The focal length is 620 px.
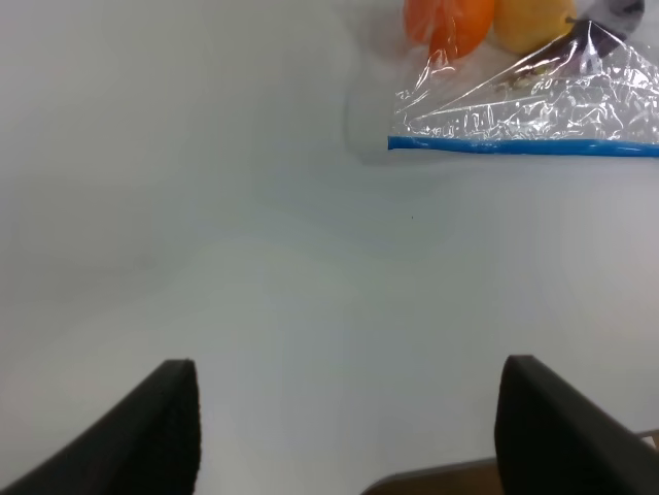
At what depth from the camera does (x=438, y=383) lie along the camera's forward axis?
0.400m

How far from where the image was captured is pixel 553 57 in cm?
55.9

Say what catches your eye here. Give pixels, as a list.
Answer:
- brown strip (432,481)

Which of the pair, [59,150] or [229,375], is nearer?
[229,375]

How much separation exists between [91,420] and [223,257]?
0.342m

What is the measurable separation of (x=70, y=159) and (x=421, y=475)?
1.089 ft

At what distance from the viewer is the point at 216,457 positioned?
1.170 ft

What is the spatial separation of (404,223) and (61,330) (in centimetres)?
24.7

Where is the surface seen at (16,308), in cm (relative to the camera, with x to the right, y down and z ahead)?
(-19.9, 3.6, 39.4)

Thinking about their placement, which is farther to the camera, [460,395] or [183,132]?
[183,132]

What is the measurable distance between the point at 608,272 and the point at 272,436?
10.91 inches

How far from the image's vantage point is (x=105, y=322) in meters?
0.396

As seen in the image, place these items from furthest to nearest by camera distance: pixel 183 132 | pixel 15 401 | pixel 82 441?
pixel 183 132 > pixel 15 401 > pixel 82 441

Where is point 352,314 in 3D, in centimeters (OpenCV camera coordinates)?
(1.2, 4.2, 42.2)

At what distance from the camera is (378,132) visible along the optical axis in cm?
52.4

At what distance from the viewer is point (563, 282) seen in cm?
45.9

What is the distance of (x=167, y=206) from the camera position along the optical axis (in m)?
0.453

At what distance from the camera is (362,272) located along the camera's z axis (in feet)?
1.449
